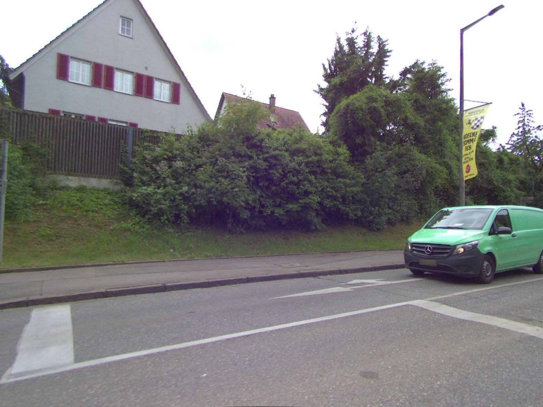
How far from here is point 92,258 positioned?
825 cm

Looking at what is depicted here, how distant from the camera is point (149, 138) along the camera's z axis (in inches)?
510

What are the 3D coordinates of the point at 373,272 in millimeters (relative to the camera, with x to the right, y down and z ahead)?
(2689, 1760, 8880)

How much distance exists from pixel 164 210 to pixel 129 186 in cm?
148

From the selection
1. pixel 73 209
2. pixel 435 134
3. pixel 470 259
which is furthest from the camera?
pixel 435 134

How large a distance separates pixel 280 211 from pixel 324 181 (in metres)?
2.43

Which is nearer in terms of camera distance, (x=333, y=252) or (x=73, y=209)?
(x=73, y=209)

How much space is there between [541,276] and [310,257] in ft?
19.0

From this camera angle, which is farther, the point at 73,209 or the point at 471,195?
the point at 471,195

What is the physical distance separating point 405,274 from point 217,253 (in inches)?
205

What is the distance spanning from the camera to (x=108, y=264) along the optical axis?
8.09 m

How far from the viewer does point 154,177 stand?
11663mm

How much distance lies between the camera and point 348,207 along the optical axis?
48.0ft

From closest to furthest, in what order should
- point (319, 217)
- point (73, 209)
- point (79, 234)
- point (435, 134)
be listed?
point (79, 234) → point (73, 209) → point (319, 217) → point (435, 134)

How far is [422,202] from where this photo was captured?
1979cm

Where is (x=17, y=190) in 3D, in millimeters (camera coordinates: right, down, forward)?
(-7397, -355, 9560)

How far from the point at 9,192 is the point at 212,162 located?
19.8 feet

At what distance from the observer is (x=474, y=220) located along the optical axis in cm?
1014

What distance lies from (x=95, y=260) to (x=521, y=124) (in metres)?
33.6

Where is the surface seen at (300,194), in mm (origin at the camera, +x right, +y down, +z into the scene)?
(1077, -307, 12561)

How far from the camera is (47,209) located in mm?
9827

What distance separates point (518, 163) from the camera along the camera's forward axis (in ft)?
93.1

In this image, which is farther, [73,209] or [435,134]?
[435,134]
